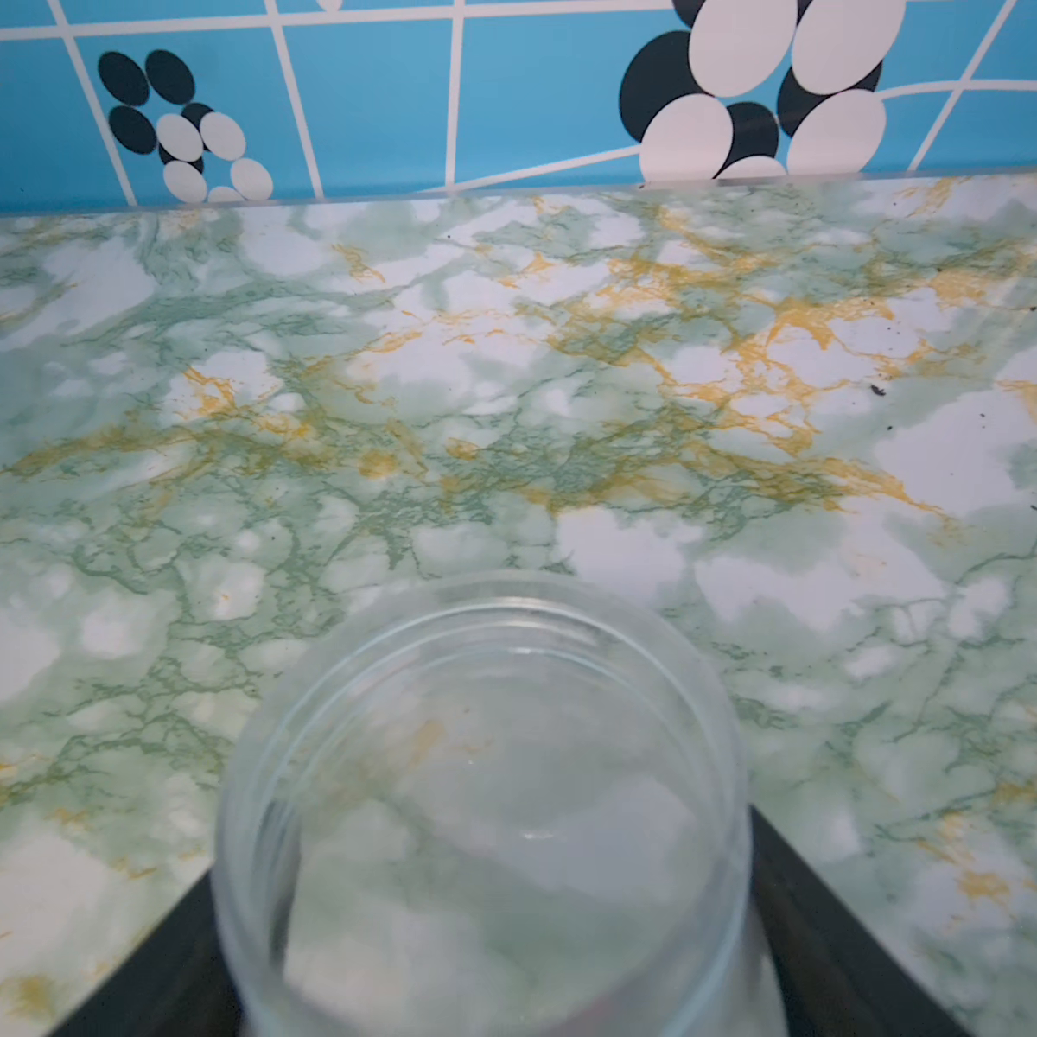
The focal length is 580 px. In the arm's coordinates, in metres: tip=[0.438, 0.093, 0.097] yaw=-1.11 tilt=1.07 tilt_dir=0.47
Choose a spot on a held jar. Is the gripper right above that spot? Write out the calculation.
Held jar: pixel (481, 807)
Going straight down, the gripper lands at: (496, 880)
Error right in the image ~ -0.005 m
Error up in the image ~ 0.018 m
Image right, in the arm's axes = (cos(yaw), sin(yaw)) = (cos(-1.11), sin(-1.11)) = (0.445, -0.896)
Image up, in the arm's axes = (-sin(yaw), cos(yaw)) = (0.896, 0.445)
Move = error right * image right + error up * image up = -0.005 * (0.445, -0.896) + 0.018 * (0.896, 0.445) = (0.014, 0.012) m
Goal = tip + move = (0.438, 0.093) + (0.014, 0.012) = (0.452, 0.105) m
Distance to move = sqrt(0.014**2 + 0.012**2) = 0.018 m
Lined up (within 0.02 m)? 0.018 < 0.02, so yes
